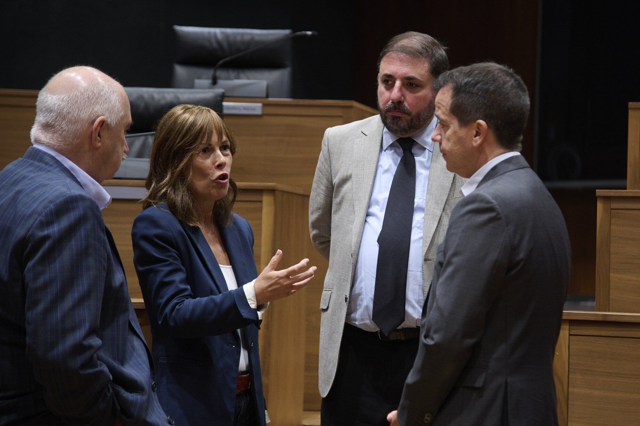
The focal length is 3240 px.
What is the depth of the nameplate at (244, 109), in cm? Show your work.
Edges: (222, 108), (262, 109)
Actual size parallel to the image plane ≈ 11.2 cm
Size in the image = √((262 − 222)² + (109 − 108)²) = 40 px
Depth = focal length × actual size / size in the image = 3240 × 11.2 / 40 = 907.2 cm
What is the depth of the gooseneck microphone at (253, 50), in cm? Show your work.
Edges: (211, 83), (315, 31)
Actual size parallel to the image plane ≈ 39.4 cm
Size in the image = √((315 − 211)² + (83 − 31)²) = 116 px
Depth = focal length × actual size / size in the image = 3240 × 39.4 / 116 = 1100.5 cm
